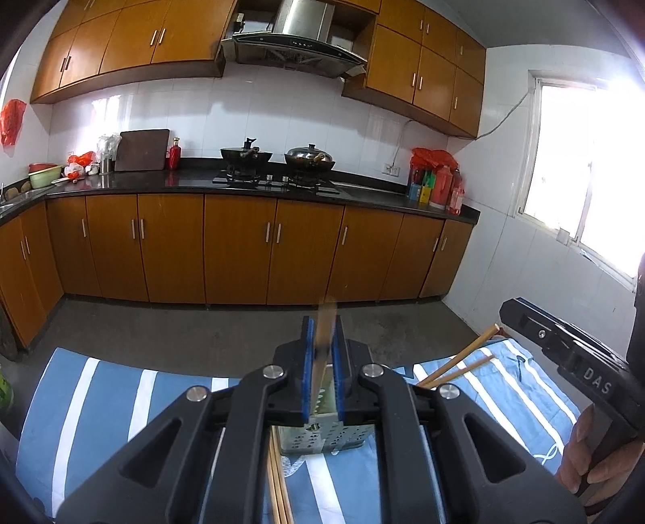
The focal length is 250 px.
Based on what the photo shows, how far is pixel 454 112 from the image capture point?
4.680 ft

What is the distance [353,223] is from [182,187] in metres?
0.95

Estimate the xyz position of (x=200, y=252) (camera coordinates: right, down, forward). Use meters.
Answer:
(-0.649, -0.058, 1.208)

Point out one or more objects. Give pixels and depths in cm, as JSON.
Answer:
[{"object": "black countertop", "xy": [194, 179], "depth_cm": 118.0}]

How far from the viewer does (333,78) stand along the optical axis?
56.73 inches

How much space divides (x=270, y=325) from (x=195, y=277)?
20.49 inches

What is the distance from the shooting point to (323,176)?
68.97 inches

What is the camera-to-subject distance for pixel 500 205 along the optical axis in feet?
4.77

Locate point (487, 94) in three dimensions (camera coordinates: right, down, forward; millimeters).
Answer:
(1388, -1419, 1358)

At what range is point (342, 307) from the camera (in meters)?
1.71

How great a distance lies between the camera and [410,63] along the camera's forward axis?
118.1 centimetres

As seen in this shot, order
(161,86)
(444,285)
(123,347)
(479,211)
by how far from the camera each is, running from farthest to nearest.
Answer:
(444,285) > (479,211) > (161,86) > (123,347)

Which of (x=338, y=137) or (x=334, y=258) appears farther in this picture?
(x=338, y=137)

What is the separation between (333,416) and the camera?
210 mm

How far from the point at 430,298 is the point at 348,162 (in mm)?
1346

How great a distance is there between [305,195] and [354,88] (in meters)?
0.86

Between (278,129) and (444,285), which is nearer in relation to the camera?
(278,129)

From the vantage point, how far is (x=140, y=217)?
1.01 m
